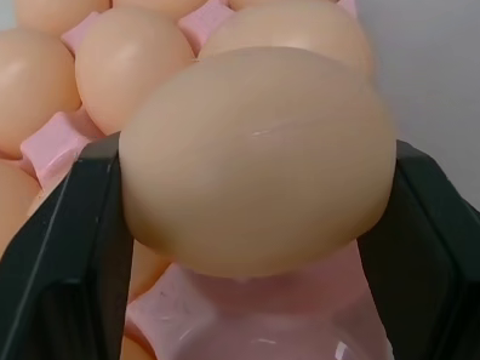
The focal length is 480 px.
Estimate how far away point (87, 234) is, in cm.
6.6
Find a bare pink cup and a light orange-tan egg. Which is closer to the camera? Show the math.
Bare pink cup: at (255, 342), depth ≈ 10.8 cm
Light orange-tan egg: at (257, 161), depth ≈ 7.1 cm
Comparison: 7.1 < 10.8
Closer to the camera: light orange-tan egg
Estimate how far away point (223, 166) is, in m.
0.07
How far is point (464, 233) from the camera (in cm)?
6.7
